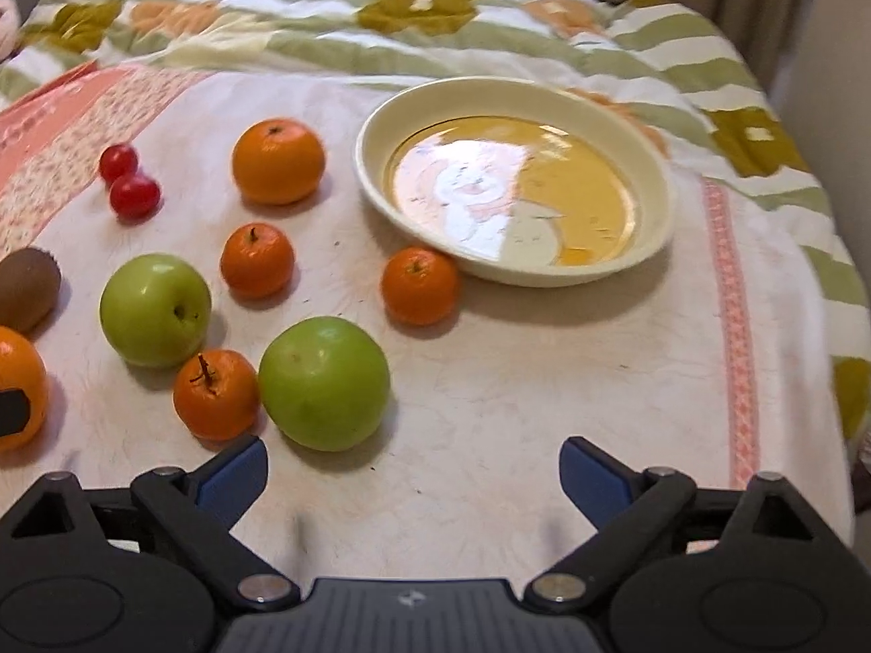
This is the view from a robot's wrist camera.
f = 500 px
**Is the width of the green apple above 20 millimetres?**
Yes

**Estimate how far from the lens the green apple is.**
177 millimetres

**Which is the more faraway one, the cream bowl or the flowered quilt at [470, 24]?**
The flowered quilt

**How far off is the small tangerine from whoever took this picture?**
189 millimetres

**Say how far the flowered quilt is from the green apple at [324, 382].**
829 millimetres

